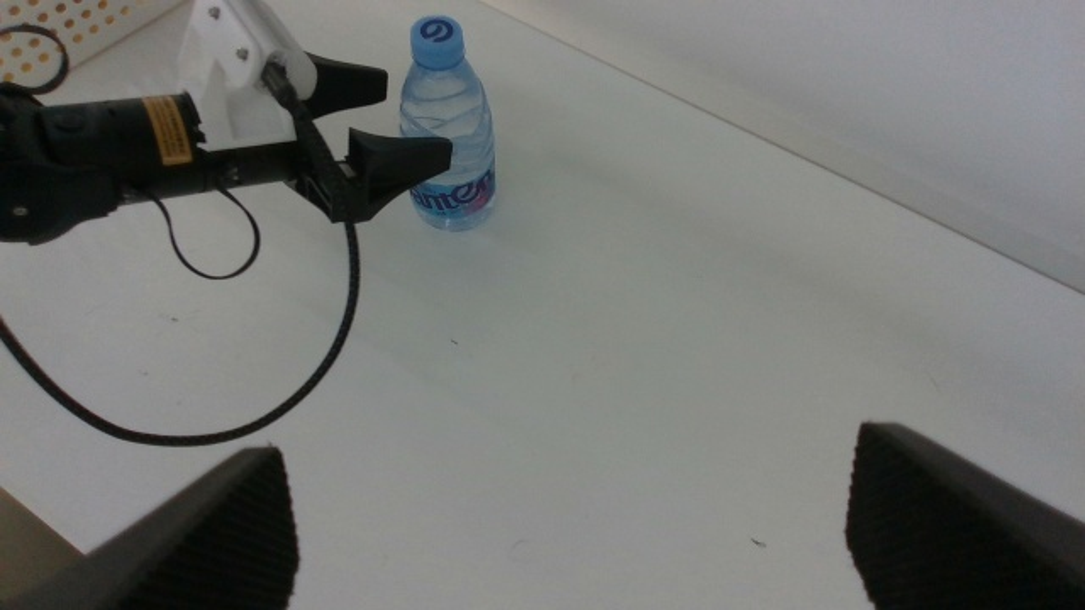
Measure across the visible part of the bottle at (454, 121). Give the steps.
Real span ≈ 6.3 cm
Endpoints: (400, 129), (491, 116)
Span in pixels = √((491 - 400)² + (129 - 116)²) = 92 px
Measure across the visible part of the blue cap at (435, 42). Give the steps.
Real span ≈ 3.2 cm
Endpoints: (411, 42), (463, 42)
Span in pixels = 463 - 411 = 52 px
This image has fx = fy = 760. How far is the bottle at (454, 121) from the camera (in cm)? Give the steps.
Depth = focal length · real span / span in pixels = 760 · 6.3 / 92 = 52.0 cm
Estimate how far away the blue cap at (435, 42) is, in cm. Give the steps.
Depth = focal length · real span / span in pixels = 760 · 3.2 / 52 = 46.8 cm
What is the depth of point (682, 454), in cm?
51.2
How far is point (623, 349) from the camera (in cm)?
54.9
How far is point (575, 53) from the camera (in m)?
0.698
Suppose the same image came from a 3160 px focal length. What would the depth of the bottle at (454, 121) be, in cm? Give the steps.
Depth = focal length · real span / span in pixels = 3160 · 6.3 / 92 = 216.4 cm
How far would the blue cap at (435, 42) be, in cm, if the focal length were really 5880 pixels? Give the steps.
Depth = focal length · real span / span in pixels = 5880 · 3.2 / 52 = 361.8 cm
